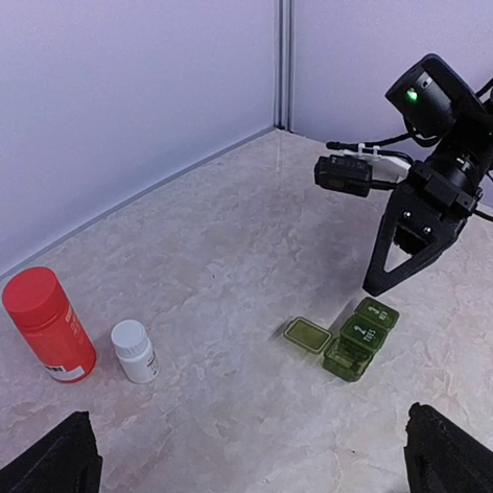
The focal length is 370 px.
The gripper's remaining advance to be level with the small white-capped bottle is 0.158 m.
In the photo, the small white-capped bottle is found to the left of the gripper.
